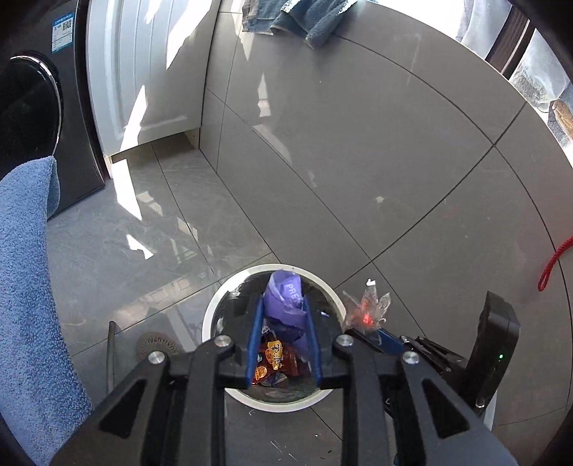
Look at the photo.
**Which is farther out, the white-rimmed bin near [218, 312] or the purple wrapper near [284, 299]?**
The white-rimmed bin.

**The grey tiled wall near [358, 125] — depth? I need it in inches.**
11.7 inches.

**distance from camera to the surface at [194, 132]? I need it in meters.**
0.807 meters.

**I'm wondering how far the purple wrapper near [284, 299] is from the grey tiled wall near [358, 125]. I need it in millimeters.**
306 millimeters.

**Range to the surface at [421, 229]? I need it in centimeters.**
28.7 centimeters.

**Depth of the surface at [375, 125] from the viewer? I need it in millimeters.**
274 millimeters.

